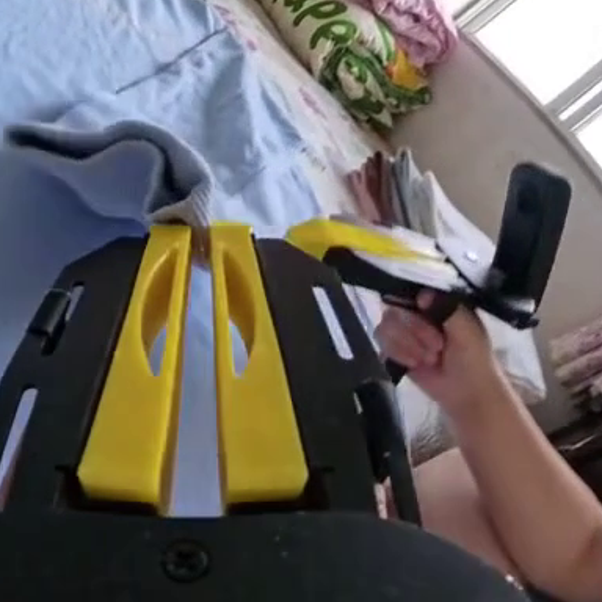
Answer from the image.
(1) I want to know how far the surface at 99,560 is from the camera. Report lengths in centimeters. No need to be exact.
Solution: 5 cm
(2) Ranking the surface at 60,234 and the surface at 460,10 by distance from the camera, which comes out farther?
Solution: the surface at 460,10
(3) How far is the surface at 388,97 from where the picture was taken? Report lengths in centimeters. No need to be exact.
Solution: 239 cm
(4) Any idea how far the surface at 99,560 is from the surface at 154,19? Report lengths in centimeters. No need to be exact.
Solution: 91 cm
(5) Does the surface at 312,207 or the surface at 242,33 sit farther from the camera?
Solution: the surface at 242,33
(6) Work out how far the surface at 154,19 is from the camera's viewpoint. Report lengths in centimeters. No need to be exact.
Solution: 70 cm
